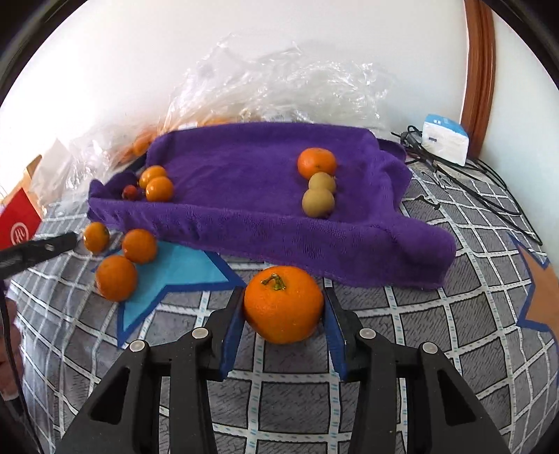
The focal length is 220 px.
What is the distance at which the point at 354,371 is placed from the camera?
6.0 cm

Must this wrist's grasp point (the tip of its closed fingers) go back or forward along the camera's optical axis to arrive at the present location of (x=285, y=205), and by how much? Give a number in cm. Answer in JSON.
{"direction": "forward", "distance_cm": 6.4}

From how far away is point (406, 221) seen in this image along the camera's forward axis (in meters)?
0.122

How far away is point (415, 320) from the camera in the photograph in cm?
11.4

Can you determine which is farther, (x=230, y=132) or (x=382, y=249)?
(x=230, y=132)

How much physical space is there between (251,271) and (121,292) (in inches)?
4.13

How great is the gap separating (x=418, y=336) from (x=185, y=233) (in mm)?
185

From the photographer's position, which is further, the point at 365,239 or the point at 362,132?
the point at 362,132

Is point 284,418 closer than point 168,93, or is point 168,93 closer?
point 284,418

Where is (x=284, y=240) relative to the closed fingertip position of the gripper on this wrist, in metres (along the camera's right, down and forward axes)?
(0.000, -0.035, 0.010)

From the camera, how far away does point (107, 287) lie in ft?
0.393

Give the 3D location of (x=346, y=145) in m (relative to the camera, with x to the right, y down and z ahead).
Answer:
(0.083, -0.121, 0.258)

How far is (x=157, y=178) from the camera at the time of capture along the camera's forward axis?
0.201m

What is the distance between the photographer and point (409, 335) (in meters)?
0.108

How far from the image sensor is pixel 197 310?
0.133 meters

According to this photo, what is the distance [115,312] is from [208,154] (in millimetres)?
250

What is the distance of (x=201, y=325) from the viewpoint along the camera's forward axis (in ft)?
0.409

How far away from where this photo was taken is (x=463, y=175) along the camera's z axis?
24.4cm

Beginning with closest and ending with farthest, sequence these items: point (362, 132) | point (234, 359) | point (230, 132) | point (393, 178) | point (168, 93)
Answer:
1. point (234, 359)
2. point (393, 178)
3. point (362, 132)
4. point (230, 132)
5. point (168, 93)

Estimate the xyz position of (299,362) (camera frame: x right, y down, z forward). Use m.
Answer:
(0.009, 0.070, 0.106)

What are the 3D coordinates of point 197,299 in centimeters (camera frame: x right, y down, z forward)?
(-6.1, 4.4, 13.9)

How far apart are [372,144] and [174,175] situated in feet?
0.841

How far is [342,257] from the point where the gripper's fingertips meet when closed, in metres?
0.043

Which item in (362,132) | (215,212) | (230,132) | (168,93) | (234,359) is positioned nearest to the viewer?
(234,359)

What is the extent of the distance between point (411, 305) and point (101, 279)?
229 millimetres

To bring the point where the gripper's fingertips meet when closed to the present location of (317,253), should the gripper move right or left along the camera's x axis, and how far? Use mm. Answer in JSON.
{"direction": "right", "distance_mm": 20}

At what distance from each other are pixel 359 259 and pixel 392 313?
4.2 centimetres
